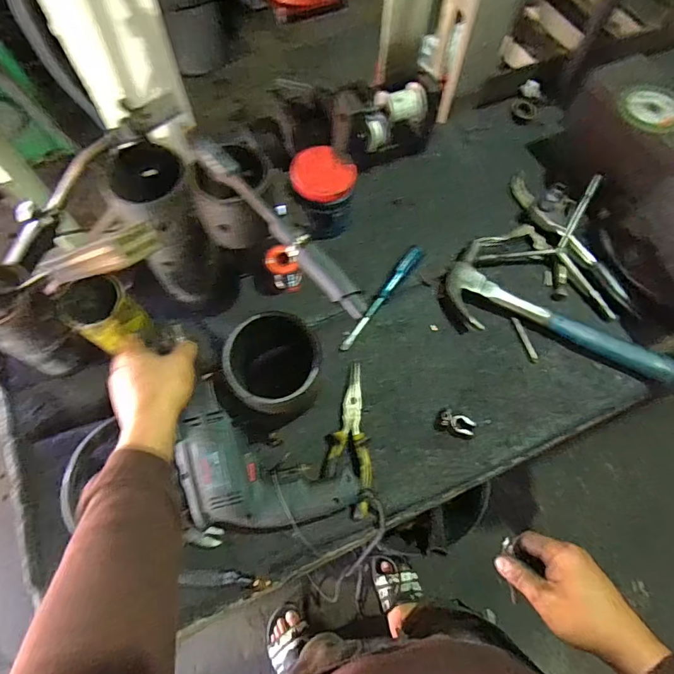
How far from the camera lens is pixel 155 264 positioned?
0.546 m

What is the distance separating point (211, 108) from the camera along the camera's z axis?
1.803 m

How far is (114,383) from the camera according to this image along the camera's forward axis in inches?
18.17

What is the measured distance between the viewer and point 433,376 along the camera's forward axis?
61.8 centimetres

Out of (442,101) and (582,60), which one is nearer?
(582,60)

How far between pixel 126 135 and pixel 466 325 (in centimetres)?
48.5

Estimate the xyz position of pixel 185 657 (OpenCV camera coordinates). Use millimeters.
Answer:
(-374, 789, 1069)

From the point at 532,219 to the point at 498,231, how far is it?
5.2cm

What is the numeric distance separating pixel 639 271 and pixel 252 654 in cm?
120.2

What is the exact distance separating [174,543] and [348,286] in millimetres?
268

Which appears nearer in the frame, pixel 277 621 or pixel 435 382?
pixel 435 382

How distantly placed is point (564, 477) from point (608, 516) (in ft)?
0.479

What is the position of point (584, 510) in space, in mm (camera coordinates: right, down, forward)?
(706, 495, 1239)

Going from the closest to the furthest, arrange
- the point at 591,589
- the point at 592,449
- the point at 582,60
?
the point at 591,589 < the point at 582,60 < the point at 592,449

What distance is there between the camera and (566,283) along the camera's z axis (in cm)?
64.4

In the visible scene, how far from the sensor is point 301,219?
62.0 centimetres

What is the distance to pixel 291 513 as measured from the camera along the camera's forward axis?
504 millimetres

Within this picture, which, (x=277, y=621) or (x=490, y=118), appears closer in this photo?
(x=490, y=118)

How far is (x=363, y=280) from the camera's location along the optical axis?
684 mm

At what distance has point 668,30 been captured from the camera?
2.068 ft

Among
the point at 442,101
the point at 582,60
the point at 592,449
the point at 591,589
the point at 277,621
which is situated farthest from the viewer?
the point at 592,449

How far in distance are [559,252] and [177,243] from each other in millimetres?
537

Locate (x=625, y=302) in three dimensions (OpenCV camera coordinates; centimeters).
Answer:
(41.2, -4.9, 62.1)
